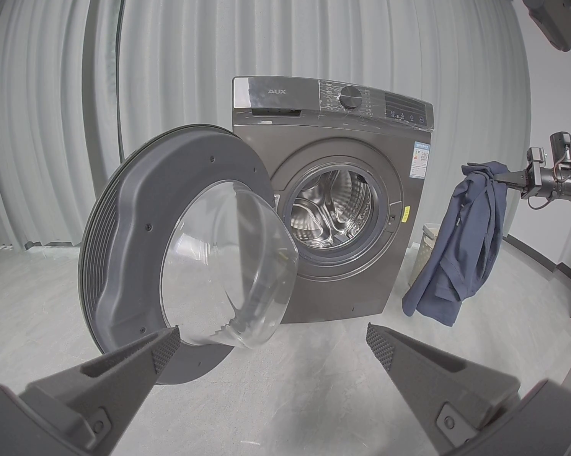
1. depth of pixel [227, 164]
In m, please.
0.290 meters
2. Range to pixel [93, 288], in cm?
14.0 centimeters
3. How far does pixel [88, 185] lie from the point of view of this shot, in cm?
84.0 centimeters
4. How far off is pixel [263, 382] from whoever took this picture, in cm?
53.6 centimeters
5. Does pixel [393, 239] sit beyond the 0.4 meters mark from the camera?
Yes
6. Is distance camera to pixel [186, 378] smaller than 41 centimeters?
Yes
